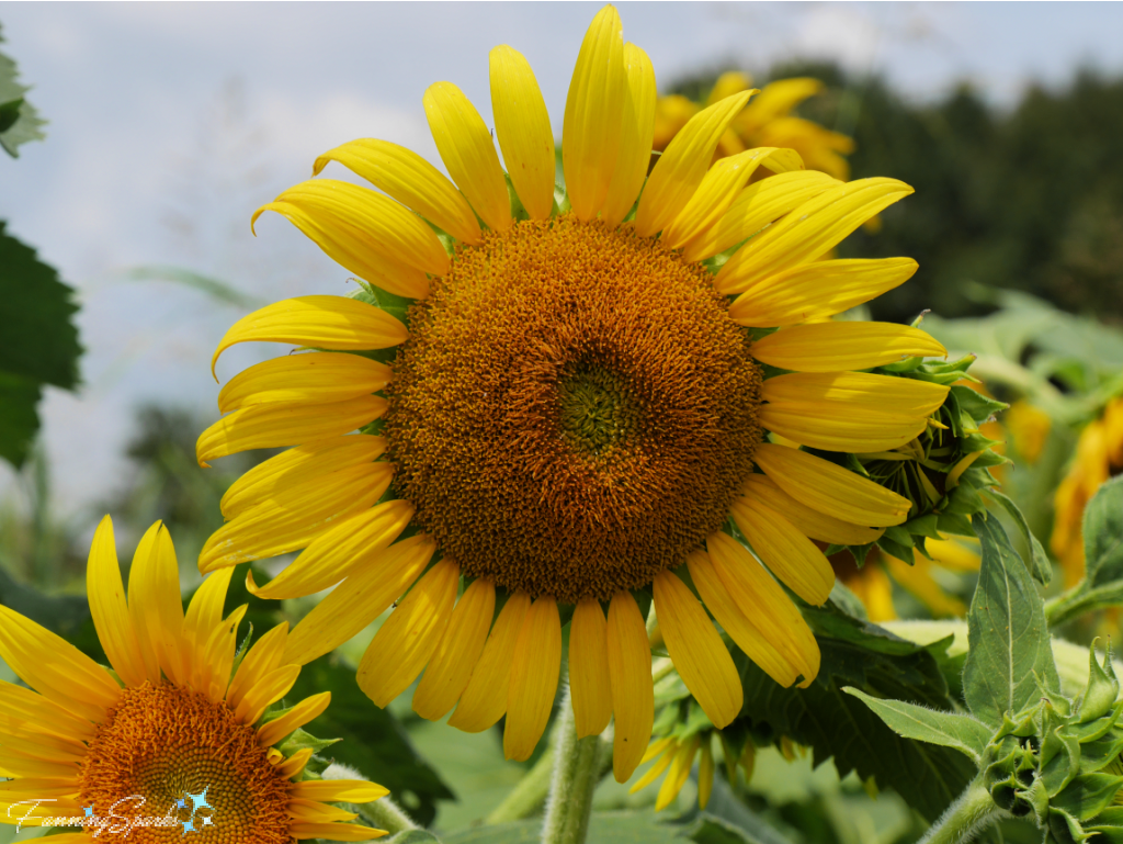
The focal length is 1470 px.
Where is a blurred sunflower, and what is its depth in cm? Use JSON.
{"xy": [760, 123], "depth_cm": 94.3}
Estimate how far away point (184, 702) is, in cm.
43.8
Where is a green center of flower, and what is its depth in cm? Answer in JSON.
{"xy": [596, 409], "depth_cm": 46.4}
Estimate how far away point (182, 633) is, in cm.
43.6
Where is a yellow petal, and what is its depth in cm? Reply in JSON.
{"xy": [808, 232], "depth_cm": 44.6}
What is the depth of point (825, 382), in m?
0.453
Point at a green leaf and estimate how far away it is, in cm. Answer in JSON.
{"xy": [852, 717], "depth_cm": 53.1}
